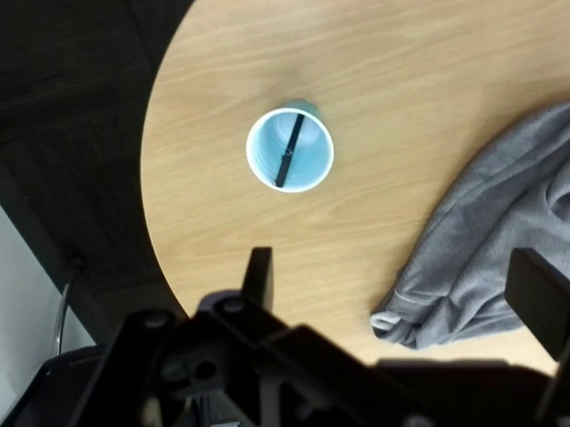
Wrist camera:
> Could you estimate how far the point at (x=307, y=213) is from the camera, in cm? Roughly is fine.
Maybe 64cm.
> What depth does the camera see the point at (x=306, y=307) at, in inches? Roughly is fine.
About 29in from the camera.
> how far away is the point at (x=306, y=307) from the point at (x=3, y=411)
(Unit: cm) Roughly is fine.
~107cm
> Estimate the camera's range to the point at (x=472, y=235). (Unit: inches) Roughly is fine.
Roughly 24in.
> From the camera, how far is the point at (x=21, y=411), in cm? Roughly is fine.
Approximately 121cm.
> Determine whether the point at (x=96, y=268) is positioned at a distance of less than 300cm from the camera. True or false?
true
